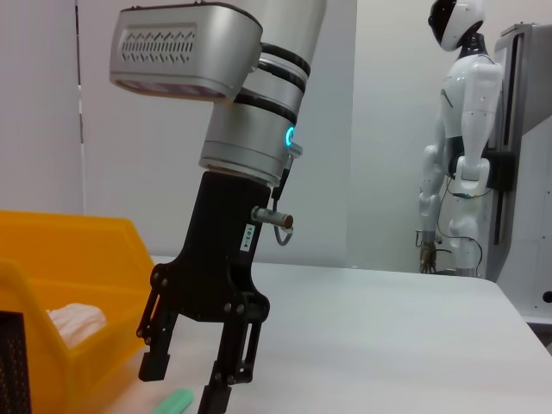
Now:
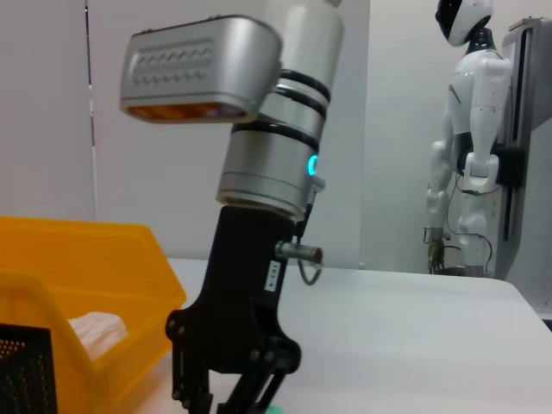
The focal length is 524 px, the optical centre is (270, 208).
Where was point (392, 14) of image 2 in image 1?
[386, 19]
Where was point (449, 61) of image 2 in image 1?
[442, 67]
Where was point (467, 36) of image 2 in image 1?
[459, 41]
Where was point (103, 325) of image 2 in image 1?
[82, 317]
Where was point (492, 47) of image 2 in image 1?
[484, 52]
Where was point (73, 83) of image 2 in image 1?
[62, 80]
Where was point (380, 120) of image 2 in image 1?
[374, 124]
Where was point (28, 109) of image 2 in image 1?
[16, 105]
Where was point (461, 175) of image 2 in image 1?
[452, 178]
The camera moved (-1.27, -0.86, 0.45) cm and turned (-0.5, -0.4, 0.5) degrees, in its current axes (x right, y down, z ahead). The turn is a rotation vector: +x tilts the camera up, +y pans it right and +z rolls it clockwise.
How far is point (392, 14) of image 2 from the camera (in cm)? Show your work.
Match in image 1: (386, 19)
Lens distortion: small
With the camera's turn undone = (386, 19) rotated by (0.5, 0.4, -0.5) degrees = (389, 12)
Shift in x = 389 - 392 = -3 px, too small to triangulate
Depth: about 236.6 cm
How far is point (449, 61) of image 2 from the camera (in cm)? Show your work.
Match in image 1: (442, 67)
Lens distortion: small
With the camera's turn undone = (442, 67) rotated by (0.5, 0.4, -0.5) degrees = (445, 60)
Shift in x = 445 - 449 = -4 px, too small to triangulate
Depth: about 236.9 cm
